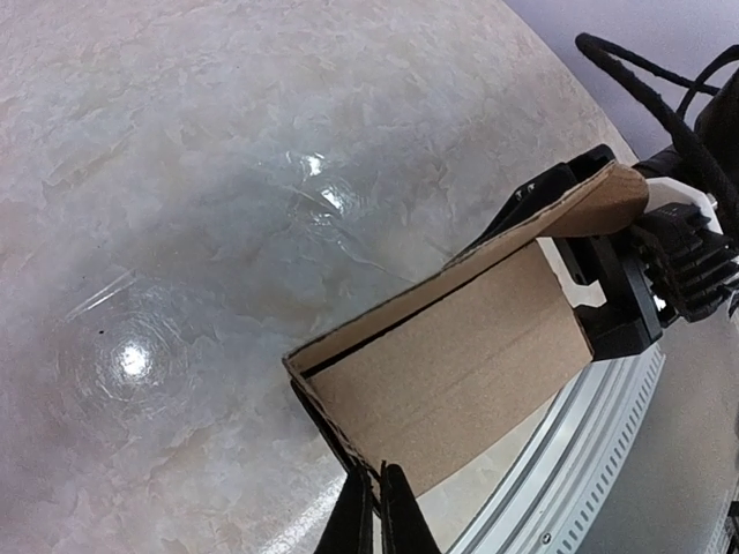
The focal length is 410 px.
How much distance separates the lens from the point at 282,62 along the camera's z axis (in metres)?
0.315

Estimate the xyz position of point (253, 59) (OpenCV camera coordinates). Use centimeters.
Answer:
(-10.0, -18.7, 30.5)

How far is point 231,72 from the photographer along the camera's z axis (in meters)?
0.294

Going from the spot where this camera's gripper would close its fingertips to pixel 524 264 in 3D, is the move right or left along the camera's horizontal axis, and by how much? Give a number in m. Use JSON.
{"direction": "right", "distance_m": 0.058}

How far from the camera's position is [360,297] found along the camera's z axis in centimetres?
28.2

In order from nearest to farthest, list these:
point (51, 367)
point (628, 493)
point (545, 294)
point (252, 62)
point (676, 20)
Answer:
point (545, 294)
point (51, 367)
point (252, 62)
point (628, 493)
point (676, 20)

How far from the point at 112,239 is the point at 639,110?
2.351 ft

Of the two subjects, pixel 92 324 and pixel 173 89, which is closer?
pixel 92 324

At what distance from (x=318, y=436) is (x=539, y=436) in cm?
19.0

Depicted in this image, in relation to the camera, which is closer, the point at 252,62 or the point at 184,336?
the point at 184,336

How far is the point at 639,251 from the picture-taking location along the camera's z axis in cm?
16.6

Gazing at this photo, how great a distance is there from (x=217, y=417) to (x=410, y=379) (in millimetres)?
149

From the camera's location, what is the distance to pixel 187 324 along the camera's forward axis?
0.233 meters

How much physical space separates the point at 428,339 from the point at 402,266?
6.69 inches

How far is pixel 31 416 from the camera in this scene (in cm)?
17.7

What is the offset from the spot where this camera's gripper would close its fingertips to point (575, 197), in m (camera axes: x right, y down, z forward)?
(0.057, -0.073, 0.011)

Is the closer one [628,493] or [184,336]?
[184,336]

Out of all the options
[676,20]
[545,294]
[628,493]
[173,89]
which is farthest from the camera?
[676,20]

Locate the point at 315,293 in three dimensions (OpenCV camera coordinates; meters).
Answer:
(-0.037, 0.011, 0.271)

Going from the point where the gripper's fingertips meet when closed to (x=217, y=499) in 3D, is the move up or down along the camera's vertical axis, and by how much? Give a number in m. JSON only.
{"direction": "down", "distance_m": 0.082}

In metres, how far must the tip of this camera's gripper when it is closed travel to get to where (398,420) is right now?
0.036

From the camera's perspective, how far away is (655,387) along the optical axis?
38.6 cm

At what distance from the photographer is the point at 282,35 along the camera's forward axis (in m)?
0.325

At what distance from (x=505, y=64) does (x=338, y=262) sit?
1.175 feet

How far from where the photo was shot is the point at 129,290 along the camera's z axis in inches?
8.80

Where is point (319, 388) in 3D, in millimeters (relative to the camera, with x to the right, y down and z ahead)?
(-16, 35, 125)

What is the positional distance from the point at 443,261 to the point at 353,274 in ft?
0.254
